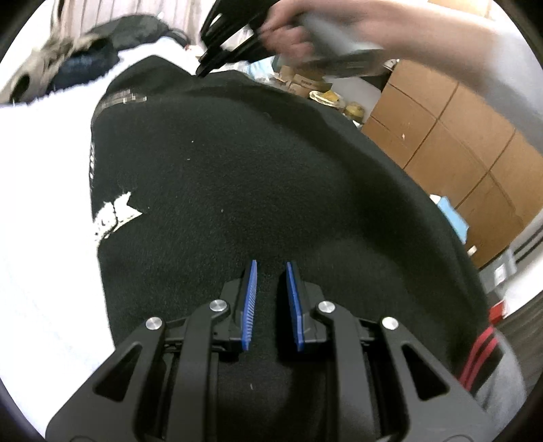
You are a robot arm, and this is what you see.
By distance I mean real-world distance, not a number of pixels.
Q1. Could you work out the distance between the spot at pixel 113,304 and the spot at pixel 318,96? Reply in plain English.
A1. Around 176.9 centimetres.

Q2. Is it the case that the spot at pixel 174,96 is closer to the camera than the spot at pixel 113,304? Answer yes or no.
A2. No.

Q3. i need the depth for the spot at pixel 142,298
Reply in plain English.
A3. About 9.1 centimetres.

